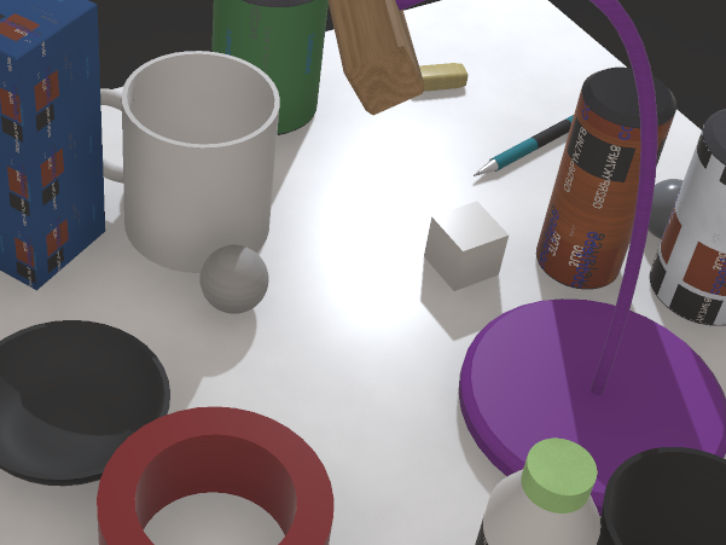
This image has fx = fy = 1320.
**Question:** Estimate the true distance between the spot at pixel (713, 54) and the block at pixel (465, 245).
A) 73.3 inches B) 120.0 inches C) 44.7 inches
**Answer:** A

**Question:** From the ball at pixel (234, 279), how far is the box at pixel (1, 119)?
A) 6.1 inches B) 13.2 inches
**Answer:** A

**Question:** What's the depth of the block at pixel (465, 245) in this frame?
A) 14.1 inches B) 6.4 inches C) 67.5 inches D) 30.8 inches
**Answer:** D

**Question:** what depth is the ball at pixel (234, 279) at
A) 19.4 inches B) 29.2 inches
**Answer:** B

